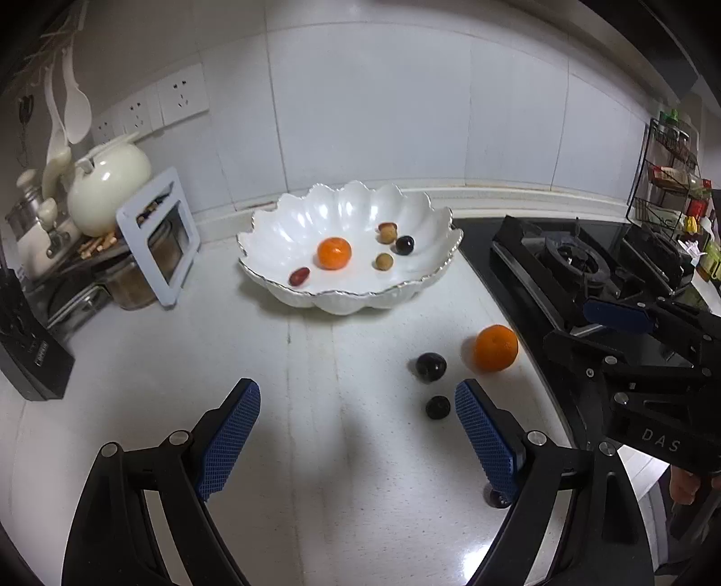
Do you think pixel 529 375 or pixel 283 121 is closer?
pixel 529 375

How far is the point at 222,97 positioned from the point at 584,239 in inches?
25.69

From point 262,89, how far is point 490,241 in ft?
1.454

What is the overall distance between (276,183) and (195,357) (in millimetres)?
318

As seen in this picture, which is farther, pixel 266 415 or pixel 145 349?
pixel 145 349

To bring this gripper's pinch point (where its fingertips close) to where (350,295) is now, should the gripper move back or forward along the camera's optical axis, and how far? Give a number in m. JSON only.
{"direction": "forward", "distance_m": 0.114}

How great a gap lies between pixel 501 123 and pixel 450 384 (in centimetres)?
48.6

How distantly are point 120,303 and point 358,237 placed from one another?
1.360ft

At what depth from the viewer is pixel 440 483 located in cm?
18.4

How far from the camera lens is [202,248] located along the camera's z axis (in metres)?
0.455

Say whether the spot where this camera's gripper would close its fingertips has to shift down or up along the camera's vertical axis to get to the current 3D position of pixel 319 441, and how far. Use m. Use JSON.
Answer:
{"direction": "down", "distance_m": 0.082}

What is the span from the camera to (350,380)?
260 millimetres

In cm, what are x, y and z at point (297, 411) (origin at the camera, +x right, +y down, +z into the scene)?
(-5.5, 9.7, 23.8)

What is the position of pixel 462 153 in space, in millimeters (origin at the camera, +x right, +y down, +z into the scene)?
(197, -287, 437)

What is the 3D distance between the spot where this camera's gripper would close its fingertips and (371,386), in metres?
0.132

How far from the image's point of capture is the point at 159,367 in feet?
0.898

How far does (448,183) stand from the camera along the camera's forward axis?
482mm

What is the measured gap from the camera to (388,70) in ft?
1.047

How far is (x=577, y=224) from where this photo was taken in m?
0.357

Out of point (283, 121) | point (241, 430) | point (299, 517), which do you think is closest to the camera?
point (241, 430)

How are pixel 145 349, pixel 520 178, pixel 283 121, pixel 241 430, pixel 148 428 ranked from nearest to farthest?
pixel 241 430
pixel 148 428
pixel 145 349
pixel 283 121
pixel 520 178

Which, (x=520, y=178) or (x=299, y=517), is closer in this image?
(x=299, y=517)

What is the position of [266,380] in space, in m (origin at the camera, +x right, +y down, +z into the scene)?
(-0.092, 0.075, 0.263)

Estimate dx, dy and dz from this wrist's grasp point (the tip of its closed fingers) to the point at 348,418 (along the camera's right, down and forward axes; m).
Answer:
(-0.007, 0.065, 0.102)

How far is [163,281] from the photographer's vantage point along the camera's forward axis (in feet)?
1.027

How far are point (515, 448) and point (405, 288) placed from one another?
0.196 metres

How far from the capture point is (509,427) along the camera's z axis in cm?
7.5
